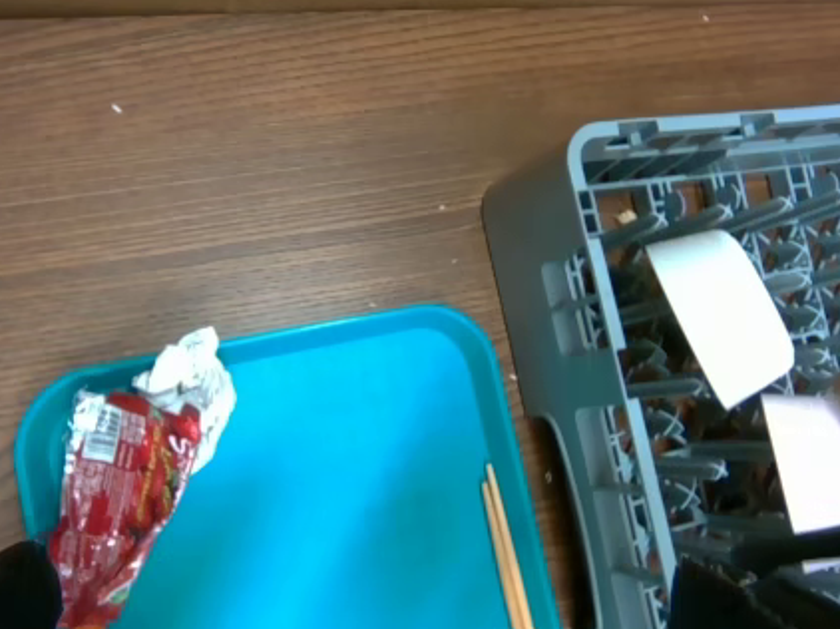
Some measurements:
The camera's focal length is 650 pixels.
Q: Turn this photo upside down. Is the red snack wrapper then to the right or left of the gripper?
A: right
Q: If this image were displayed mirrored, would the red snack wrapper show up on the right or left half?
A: right
